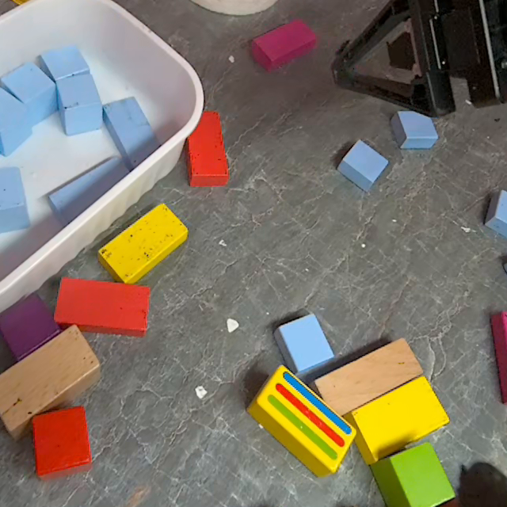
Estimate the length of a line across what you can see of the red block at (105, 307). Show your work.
Physical size ≈ 5.9 cm
Edge pixels: (57, 303), (147, 312)
Size in the image = √((147 - 57)² + (312 - 303)²) = 90 px
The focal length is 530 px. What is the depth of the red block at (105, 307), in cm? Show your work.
Distance = focal length × physical size / size in the image = 530 × 5.9 / 90 = 34.7 cm
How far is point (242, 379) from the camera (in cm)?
35.6
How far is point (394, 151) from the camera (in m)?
0.472
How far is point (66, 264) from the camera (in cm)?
37.7
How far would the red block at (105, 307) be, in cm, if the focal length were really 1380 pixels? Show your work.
Distance = focal length × physical size / size in the image = 1380 × 5.9 / 90 = 90.5 cm
